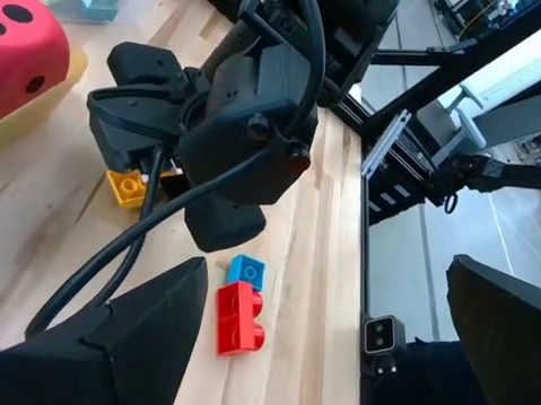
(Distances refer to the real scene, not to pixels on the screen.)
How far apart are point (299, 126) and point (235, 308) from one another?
0.733ft

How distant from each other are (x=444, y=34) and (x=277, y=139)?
5.871 metres

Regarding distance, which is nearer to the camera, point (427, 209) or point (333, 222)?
point (333, 222)

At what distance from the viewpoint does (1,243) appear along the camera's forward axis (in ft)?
0.897

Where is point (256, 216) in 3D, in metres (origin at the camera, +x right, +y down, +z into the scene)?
(-0.010, 0.010, 0.285)

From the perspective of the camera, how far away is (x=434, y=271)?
252.7 centimetres

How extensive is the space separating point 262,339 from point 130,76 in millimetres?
256

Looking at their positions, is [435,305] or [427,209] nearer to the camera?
[435,305]

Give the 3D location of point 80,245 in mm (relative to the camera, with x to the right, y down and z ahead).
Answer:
(-155, 35, 307)

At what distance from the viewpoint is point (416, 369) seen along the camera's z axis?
0.420 metres

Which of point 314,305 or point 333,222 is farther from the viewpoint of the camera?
point 333,222

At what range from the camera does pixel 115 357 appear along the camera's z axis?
0.211 ft

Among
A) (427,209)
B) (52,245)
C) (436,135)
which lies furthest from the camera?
(427,209)

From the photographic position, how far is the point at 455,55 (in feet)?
1.931

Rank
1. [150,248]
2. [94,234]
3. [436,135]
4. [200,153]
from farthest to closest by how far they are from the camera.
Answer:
[436,135] > [150,248] > [94,234] > [200,153]

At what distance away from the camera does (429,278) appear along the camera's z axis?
7.998ft

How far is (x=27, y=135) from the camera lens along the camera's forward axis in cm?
31.9

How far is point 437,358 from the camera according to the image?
416 millimetres

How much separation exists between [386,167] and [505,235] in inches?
156.33

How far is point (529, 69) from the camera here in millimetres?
3375

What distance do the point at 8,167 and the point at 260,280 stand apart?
0.239 metres

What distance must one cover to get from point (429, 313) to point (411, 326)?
269 mm

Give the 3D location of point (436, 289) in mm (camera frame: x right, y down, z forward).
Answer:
(1141, 597, 2437)
